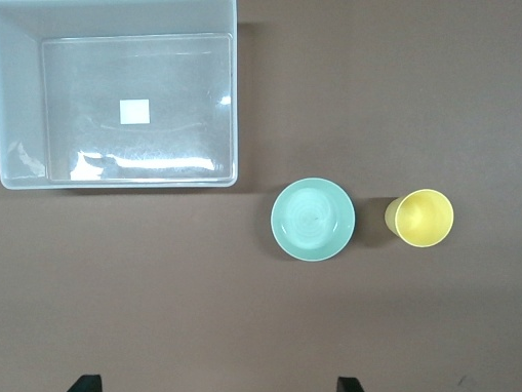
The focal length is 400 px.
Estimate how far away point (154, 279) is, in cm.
63.6
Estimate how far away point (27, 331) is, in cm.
65.7
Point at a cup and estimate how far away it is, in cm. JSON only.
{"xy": [419, 218], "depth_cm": 59.2}
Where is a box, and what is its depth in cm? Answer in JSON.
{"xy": [114, 91], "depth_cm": 60.2}
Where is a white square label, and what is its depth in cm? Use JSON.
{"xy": [134, 110], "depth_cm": 60.4}
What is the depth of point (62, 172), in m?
0.62
